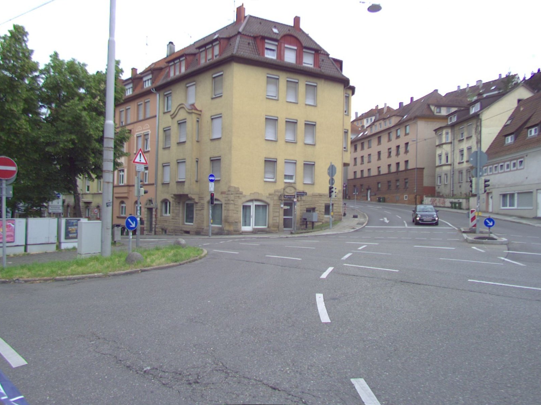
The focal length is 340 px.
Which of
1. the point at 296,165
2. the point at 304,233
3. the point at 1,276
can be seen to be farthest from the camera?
the point at 296,165

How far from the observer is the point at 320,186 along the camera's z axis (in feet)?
93.0

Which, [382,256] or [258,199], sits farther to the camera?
[258,199]

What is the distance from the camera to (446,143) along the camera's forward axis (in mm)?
48435

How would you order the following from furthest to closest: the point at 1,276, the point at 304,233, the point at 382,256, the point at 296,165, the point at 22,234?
the point at 296,165, the point at 304,233, the point at 22,234, the point at 382,256, the point at 1,276

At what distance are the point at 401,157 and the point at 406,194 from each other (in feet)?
21.0

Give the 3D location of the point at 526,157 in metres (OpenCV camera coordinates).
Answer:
(22.83, -3.94, 31.06)

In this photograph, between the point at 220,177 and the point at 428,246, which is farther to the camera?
the point at 220,177

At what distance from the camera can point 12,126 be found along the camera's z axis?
14.9 meters

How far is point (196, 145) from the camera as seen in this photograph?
27.2m

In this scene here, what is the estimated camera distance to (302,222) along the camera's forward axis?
1088 inches

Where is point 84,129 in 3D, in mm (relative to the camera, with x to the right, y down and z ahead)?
(-9700, -3708, 17150)

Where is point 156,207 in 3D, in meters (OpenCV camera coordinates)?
(-10.68, 0.47, 31.19)

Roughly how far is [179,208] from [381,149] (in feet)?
157

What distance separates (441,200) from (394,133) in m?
17.9

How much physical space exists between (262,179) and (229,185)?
268cm

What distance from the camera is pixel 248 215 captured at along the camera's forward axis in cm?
2624

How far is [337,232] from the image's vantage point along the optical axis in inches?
918

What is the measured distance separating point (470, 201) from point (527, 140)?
10467mm

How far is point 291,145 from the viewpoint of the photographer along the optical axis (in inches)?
1073

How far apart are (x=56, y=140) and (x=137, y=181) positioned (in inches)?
720

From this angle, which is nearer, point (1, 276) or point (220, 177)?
point (1, 276)

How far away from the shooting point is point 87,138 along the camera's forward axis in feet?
56.2
